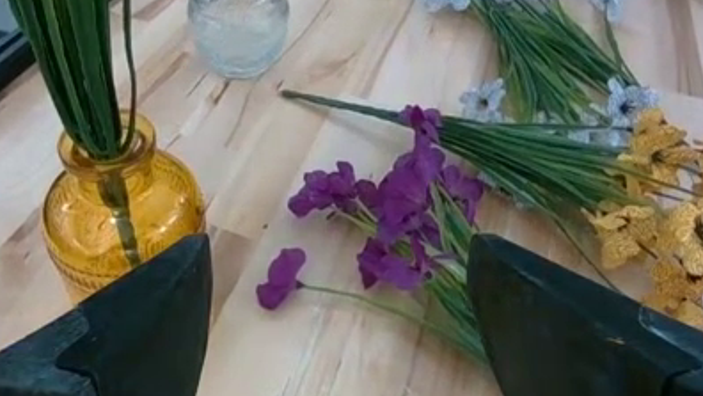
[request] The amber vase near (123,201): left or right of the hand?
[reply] left
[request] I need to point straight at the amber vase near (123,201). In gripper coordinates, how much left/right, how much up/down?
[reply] left 0.069 metres, down 0.028 metres
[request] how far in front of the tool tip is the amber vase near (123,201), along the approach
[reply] ~0.092 metres
